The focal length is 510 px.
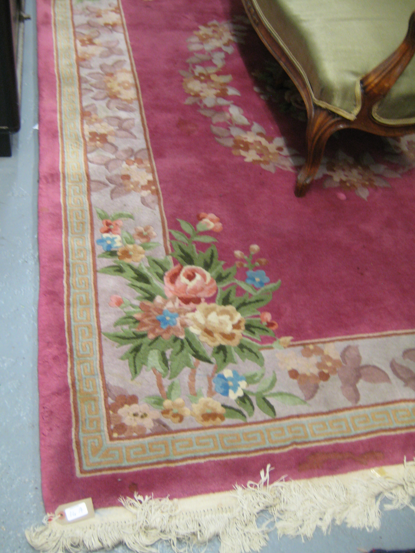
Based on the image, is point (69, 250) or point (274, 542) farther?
point (69, 250)

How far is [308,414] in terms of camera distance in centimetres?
121

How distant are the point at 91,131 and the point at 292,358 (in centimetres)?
102

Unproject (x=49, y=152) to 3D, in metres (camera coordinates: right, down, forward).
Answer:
(-0.50, -0.40, 1.63)

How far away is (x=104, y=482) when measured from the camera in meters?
1.07

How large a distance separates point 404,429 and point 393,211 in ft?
2.44

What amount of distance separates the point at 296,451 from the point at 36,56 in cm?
170

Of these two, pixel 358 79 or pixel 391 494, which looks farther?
pixel 358 79

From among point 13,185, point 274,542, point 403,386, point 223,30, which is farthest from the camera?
point 223,30

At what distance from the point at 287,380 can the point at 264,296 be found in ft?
0.81

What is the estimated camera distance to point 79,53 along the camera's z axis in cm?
197

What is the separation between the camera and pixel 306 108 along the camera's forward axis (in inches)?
61.1

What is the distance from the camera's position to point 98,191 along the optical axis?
156cm

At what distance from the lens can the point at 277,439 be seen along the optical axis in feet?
3.82

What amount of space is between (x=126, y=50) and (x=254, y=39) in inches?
22.3

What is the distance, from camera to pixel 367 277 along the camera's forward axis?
149cm

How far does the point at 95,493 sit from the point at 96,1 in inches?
79.6

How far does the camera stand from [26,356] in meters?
1.23

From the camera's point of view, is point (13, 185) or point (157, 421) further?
point (13, 185)

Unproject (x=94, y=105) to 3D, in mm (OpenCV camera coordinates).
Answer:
(-399, -605, 1807)

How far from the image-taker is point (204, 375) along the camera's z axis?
1233 mm

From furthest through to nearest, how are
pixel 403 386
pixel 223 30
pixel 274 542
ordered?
pixel 223 30 > pixel 403 386 > pixel 274 542

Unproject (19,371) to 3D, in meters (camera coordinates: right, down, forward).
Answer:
(-0.44, 0.22, 1.20)
